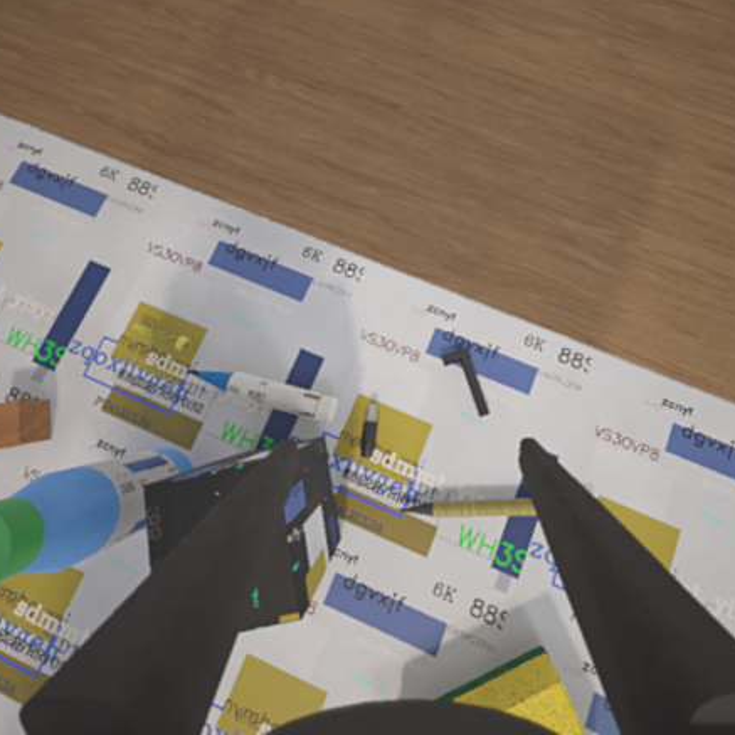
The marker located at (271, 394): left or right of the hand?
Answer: Left
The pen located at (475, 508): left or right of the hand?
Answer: Right
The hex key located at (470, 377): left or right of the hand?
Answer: Right
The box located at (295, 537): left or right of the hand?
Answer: Left
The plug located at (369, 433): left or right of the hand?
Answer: Left
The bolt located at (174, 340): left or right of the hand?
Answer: Left
